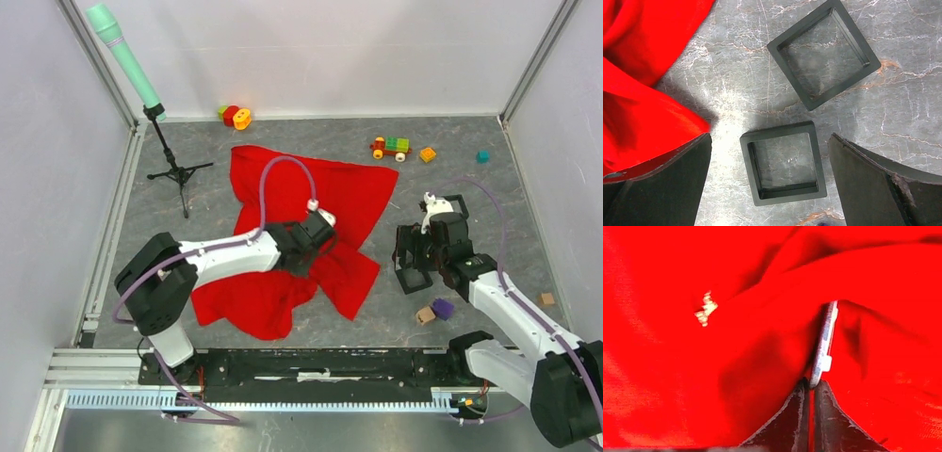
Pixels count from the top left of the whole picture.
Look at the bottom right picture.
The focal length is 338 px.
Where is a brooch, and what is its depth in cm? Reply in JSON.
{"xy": [706, 308], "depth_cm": 15.6}
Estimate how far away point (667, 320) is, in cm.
16.2
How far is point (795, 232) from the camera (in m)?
0.134
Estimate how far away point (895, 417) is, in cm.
16.5
